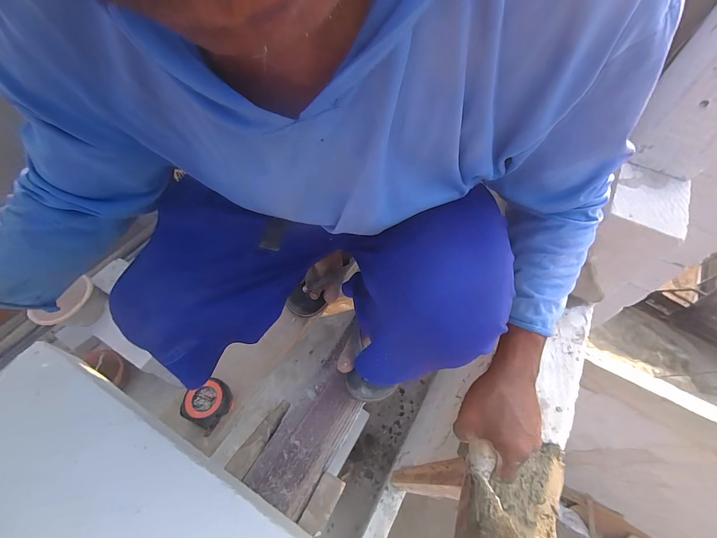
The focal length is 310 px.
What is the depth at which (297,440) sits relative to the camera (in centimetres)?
50.3

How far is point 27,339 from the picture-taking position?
125.8cm

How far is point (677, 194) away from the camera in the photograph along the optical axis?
46.9cm

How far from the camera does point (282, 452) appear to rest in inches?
19.41

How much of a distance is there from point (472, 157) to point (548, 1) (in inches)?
3.36

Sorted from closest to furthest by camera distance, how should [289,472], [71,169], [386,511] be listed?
[71,169] → [289,472] → [386,511]

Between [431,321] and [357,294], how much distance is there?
5.32 inches

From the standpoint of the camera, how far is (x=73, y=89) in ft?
0.68

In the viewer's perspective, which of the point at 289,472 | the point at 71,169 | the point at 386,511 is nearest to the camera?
the point at 71,169

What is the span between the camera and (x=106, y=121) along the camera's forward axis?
0.23 meters

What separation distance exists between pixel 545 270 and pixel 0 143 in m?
0.68

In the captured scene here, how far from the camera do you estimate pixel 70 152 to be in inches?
10.34

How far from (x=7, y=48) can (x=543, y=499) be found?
26.95 inches

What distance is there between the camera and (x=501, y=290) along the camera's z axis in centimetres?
24.9

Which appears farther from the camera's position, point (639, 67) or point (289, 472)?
point (289, 472)

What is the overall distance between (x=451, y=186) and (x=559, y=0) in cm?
11.8

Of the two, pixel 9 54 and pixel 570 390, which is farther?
pixel 570 390

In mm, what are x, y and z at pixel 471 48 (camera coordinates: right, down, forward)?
(56, -110, 156)

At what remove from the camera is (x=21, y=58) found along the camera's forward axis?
19.4 centimetres

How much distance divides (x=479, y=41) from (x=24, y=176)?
43.3cm

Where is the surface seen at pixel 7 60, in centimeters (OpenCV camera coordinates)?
(-22.1, -13.1, 19.7)

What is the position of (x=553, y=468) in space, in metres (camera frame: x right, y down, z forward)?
(0.279, 0.284, 0.445)

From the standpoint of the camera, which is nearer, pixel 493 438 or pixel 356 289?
pixel 493 438
